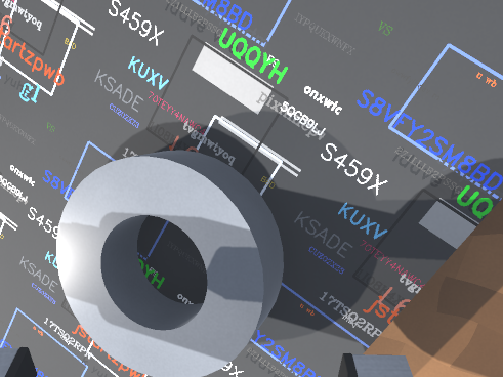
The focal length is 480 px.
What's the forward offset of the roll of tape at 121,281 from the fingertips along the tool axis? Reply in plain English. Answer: Roughly 3.4 cm.
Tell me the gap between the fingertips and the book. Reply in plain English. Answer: That's about 6.7 cm.
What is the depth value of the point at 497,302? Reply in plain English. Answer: That's 13.8 cm.
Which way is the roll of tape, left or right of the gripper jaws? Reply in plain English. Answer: Looks like left.
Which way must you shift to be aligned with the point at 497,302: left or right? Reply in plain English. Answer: It's right for the point at 497,302.
